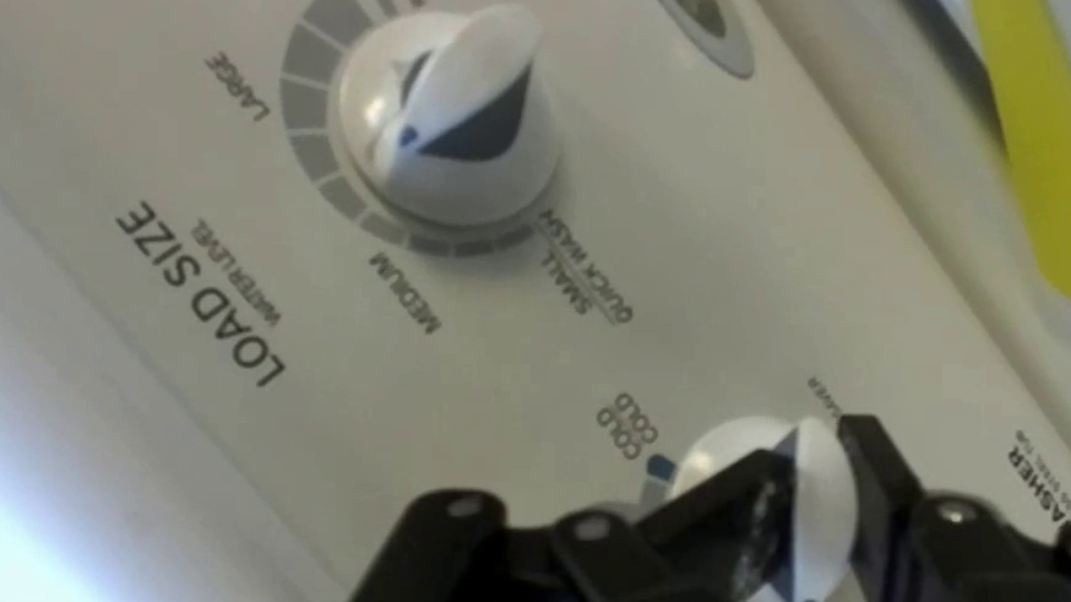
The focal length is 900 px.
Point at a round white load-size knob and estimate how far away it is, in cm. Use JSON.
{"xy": [440, 106], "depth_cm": 13.9}
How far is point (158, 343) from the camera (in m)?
0.14
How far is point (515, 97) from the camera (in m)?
0.15
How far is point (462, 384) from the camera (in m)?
0.16
